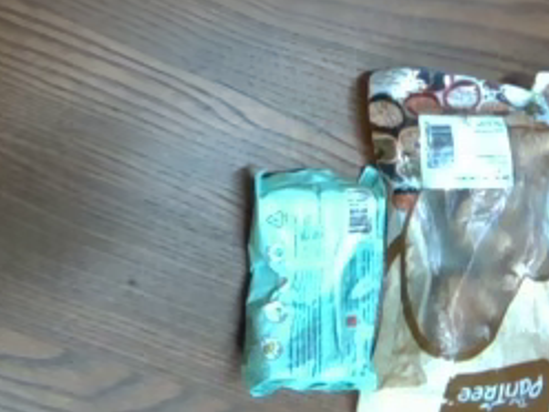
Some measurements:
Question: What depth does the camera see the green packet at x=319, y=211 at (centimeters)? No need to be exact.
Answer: It's about 38 centimeters away.

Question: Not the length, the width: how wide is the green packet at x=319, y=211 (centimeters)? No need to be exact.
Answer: Best guess: 7 centimeters.

